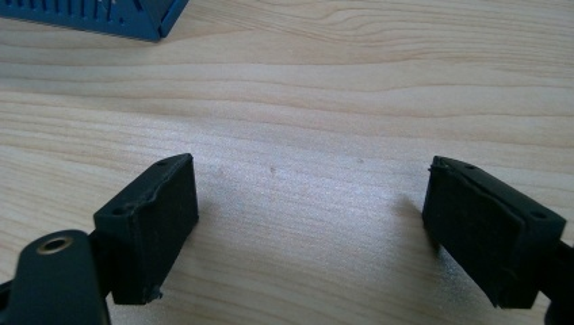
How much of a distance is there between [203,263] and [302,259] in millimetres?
32

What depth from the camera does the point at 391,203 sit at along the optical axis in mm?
104

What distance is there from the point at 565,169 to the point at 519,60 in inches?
2.27

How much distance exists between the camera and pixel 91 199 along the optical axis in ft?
0.339

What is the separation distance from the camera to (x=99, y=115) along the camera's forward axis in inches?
4.71

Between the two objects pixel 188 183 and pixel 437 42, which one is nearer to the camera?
pixel 188 183

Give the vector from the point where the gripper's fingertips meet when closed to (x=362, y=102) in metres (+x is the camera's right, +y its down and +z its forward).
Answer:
(0.023, -0.032, 0.013)

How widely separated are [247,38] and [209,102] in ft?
0.134

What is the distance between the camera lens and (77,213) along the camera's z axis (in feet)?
0.331

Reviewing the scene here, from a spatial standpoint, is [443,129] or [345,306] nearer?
[345,306]

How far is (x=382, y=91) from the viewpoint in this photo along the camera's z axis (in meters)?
0.128

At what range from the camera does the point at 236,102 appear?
124 mm

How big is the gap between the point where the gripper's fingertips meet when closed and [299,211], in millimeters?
15

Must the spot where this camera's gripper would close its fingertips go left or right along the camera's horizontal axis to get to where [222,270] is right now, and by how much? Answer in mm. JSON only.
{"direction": "left", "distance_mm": 29}

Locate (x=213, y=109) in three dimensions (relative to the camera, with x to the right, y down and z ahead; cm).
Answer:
(-3.0, -2.2, 12.2)

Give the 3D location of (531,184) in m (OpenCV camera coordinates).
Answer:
(0.091, 0.008, 0.109)

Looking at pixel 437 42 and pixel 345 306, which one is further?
pixel 437 42

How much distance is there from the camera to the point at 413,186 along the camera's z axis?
0.353 ft

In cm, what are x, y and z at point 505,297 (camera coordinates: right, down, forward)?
(4.8, 3.0, 6.5)

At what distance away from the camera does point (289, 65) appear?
0.438 ft

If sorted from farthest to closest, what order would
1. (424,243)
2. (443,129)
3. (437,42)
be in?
(437,42)
(443,129)
(424,243)

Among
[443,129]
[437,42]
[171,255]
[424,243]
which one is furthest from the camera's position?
[437,42]

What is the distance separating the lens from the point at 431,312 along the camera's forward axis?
0.291 feet

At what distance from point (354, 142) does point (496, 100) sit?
2.69 inches

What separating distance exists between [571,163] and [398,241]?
3.11 inches

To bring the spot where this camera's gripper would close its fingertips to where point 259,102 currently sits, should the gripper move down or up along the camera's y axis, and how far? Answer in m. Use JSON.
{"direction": "up", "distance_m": 0.032}

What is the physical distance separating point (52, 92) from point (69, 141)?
2.9 centimetres
